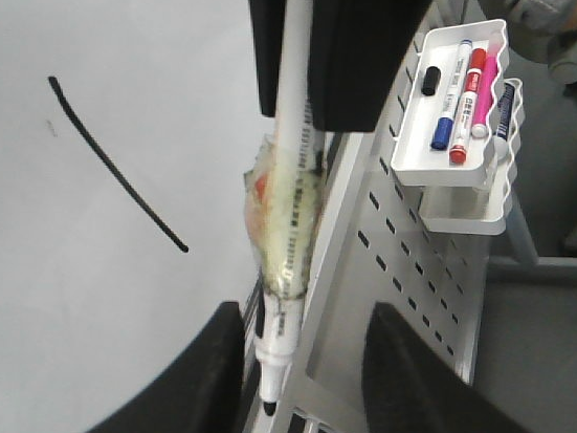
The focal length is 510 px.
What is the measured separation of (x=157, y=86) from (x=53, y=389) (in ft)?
0.463

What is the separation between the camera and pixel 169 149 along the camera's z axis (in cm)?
26.0

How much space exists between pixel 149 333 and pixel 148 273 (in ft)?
0.093

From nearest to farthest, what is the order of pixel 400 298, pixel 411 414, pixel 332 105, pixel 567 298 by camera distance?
pixel 411 414, pixel 332 105, pixel 400 298, pixel 567 298

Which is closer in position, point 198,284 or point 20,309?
point 20,309

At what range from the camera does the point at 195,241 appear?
272 mm

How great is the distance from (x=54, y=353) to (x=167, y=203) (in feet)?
0.270

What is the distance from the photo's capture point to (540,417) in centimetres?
93.7

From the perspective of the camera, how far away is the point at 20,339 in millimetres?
201

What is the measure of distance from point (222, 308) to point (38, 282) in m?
0.126

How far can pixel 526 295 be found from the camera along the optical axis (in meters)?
1.071

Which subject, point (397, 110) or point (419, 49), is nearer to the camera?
point (397, 110)

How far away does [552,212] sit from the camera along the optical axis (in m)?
1.150

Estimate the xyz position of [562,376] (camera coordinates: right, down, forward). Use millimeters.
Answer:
(504, 293, 955)

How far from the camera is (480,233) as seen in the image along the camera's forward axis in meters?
0.530

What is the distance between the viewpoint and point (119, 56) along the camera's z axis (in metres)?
0.238

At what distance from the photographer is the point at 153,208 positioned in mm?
251

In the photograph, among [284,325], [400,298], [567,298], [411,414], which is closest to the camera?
[411,414]

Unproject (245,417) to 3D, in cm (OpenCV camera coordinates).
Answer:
(-2.5, 11.7, 30.9)

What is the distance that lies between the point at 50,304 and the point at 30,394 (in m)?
0.034

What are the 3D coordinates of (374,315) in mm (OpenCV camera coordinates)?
(19, 22, 118)

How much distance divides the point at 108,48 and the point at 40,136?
0.053 meters

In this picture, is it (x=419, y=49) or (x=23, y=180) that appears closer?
(x=23, y=180)
